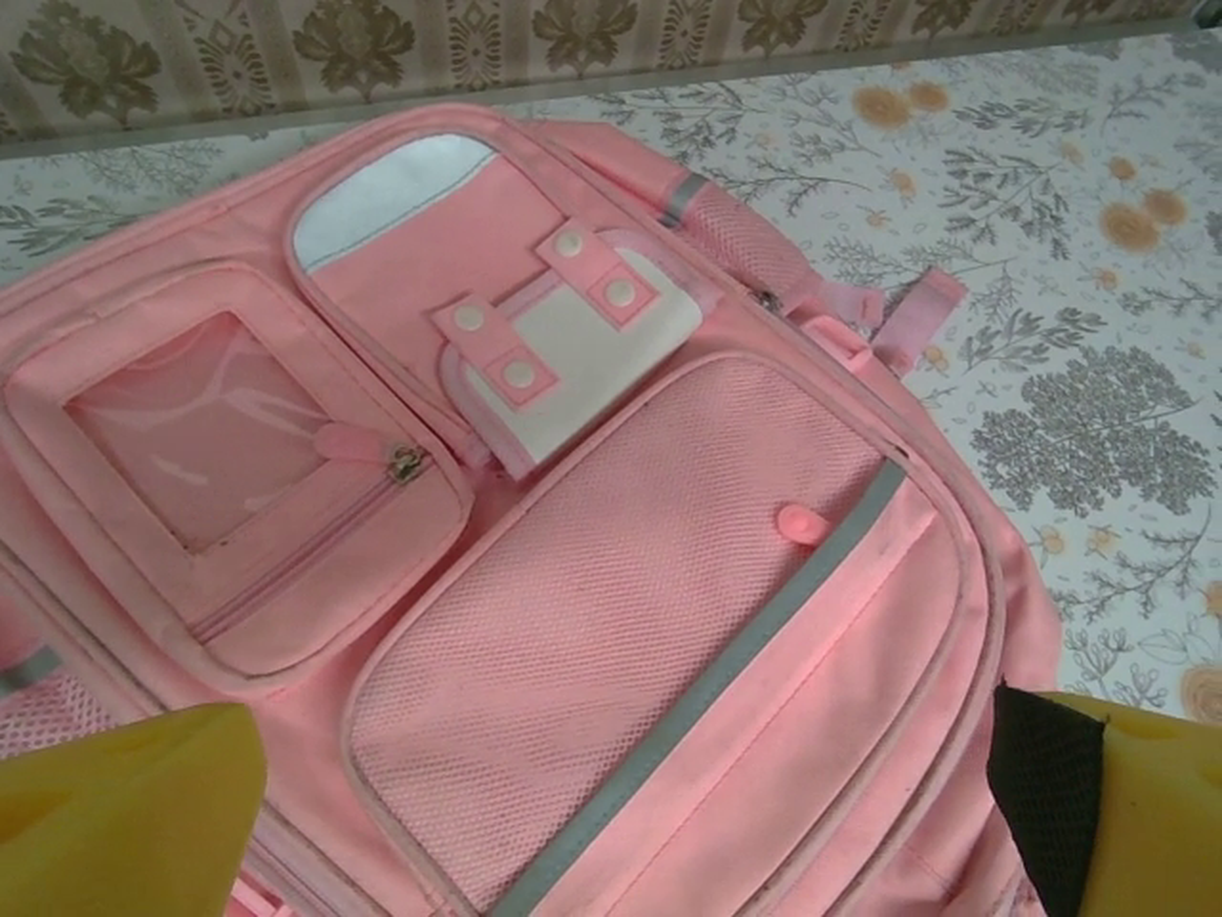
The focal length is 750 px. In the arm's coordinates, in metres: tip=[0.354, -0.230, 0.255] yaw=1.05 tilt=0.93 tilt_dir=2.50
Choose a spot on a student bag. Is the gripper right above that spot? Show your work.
Student bag: pixel (631, 631)
Where the gripper would land: (550, 795)
Gap right in the picture: about 0.027 m
Gap up in the picture: about 0.055 m
Picture right, in the arm's axes = (cos(yaw), sin(yaw)) = (cos(1.05), sin(1.05)) = (0.498, 0.867)
Picture up, in the arm's axes = (-sin(yaw), cos(yaw)) = (-0.867, 0.498)
Move = gap right * picture right + gap up * picture up = 0.027 * (0.498, 0.867) + 0.055 * (-0.867, 0.498) = (-0.034, 0.051) m
New position = tip + move = (0.354, -0.230) + (-0.034, 0.051) = (0.320, -0.179) m
Distance to move = sqrt((-0.034)^2 + 0.051^2) = 0.061 m
Lined up (within 0.02 m)? 0.061 >= 0.02, so no
